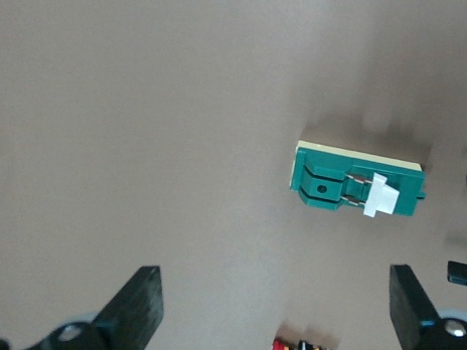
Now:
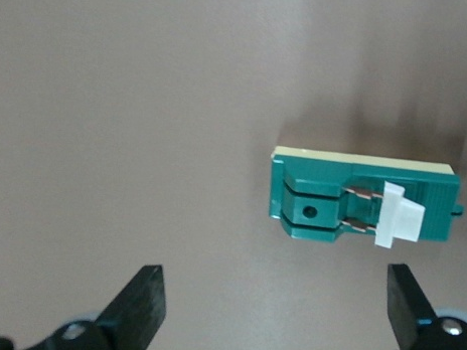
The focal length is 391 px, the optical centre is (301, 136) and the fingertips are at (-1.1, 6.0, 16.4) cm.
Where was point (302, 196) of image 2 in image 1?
[317, 178]
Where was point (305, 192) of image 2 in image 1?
[320, 175]
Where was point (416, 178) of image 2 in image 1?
[395, 172]
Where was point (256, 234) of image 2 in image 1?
[276, 201]
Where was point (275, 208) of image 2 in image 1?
[295, 184]
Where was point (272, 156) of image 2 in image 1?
[296, 147]
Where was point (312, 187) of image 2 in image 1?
[325, 172]
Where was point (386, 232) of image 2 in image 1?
[371, 207]
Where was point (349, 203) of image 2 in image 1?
[348, 185]
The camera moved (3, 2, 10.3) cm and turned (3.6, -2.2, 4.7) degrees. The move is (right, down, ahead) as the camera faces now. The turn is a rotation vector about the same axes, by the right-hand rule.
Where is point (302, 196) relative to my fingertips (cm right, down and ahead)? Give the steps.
In image 1: (317, 178)
Lens distortion: small
Without the rotation = (317, 178) rotated by (-3.6, 2.2, -4.7) degrees = (337, 201)
Shift in x = 337 − 302 = 35 px
Pixels from centre = 337 − 301 = 36 px
Depth = (focal length × move right − pixels from centre × move ahead) ÷ shift = (391 × 3 − 36 × 10.3) ÷ 35 = (1173 − 370.8) ÷ 35 = 802.2 ÷ 35 = 22.9 cm
Right of the camera = (x − centre x) × depth ÷ focal length = (302 − 301) × 22.9 ÷ 391 = 0.1 cm
Down from the camera = (y − centre y) × depth ÷ focal length = (196 − 136) × 22.9 ÷ 391 = 3.5 cm
Offset = (right, down, depth) − fingertips = (0.1, 3.5, 22.9) − (-1.1, 6.0, 16.4) = (1.2, -2.5, 6.5) cm
Between the fingers? no
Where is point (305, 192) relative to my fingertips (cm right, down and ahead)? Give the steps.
In image 1: (320, 175)
Lens distortion: small
Without the rotation = (320, 175) rotated by (-3.6, 2.2, -4.7) degrees = (339, 198)
Shift in x = 339 − 305 = 34 px
Pixels from centre = 339 − 301 = 38 px
Depth = (focal length × move right − pixels from centre × move ahead) ÷ shift = (391 × 3 − 38 × 10.3) ÷ 34 = (1173 − 391.4) ÷ 34 = 781.6 ÷ 34 = 23.0 cm
Right of the camera = (x − centre x) × depth ÷ focal length = (305 − 301) × 23.0 ÷ 391 = 0.2 cm
Down from the camera = (y − centre y) × depth ÷ focal length = (192 − 136) × 23.0 ÷ 391 = 3.3 cm
Offset = (right, down, depth) − fingertips = (0.2, 3.3, 23.0) − (-1.1, 6.0, 16.4) = (1.3, -2.7, 6.6) cm
Between the fingers? no
